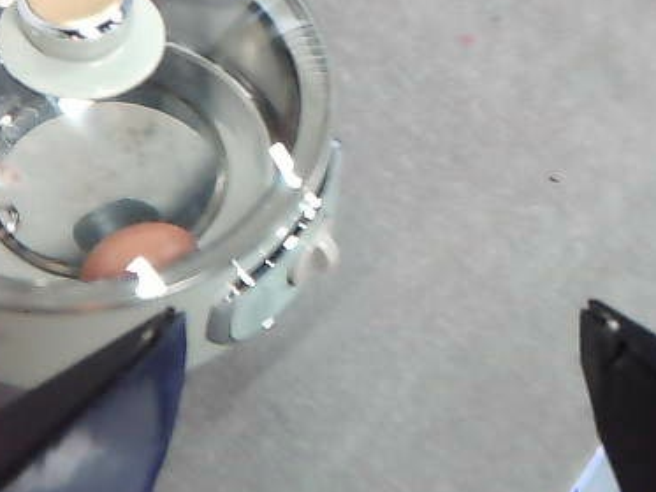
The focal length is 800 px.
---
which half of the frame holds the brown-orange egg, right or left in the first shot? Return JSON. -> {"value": "left"}
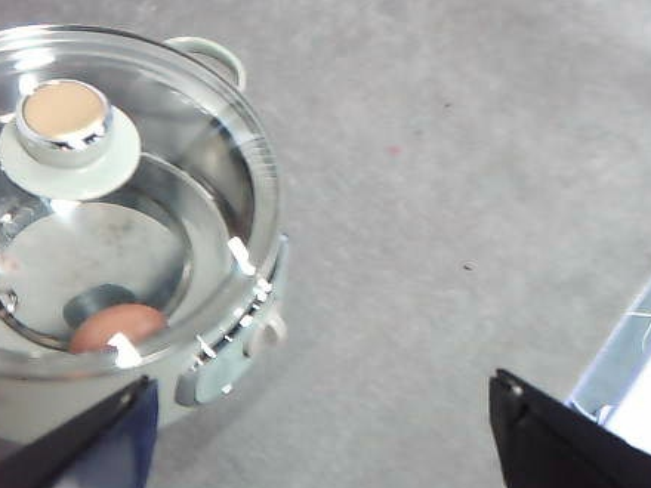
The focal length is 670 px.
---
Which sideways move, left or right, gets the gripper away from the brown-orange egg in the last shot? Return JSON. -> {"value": "right"}
